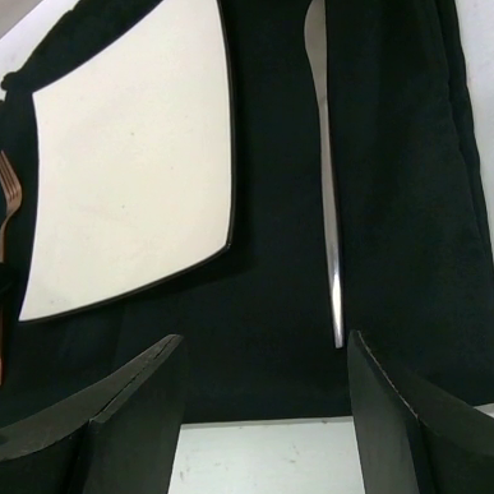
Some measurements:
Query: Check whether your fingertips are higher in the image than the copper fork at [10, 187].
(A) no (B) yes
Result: (A) no
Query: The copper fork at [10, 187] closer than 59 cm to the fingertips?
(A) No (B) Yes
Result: (B) Yes
